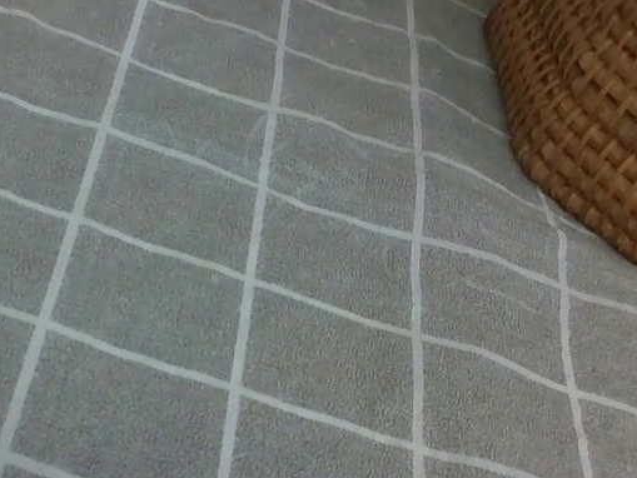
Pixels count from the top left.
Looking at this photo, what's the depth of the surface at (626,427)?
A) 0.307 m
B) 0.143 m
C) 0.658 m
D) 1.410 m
A
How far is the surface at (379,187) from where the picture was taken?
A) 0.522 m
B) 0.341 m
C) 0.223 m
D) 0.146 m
B
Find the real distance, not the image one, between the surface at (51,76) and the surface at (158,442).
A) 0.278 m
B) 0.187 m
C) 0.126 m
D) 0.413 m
C
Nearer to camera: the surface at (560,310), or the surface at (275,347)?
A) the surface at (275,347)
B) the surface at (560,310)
A
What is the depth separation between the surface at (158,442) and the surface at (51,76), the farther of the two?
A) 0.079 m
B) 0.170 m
A
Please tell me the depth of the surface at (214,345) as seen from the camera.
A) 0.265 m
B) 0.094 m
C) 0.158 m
A
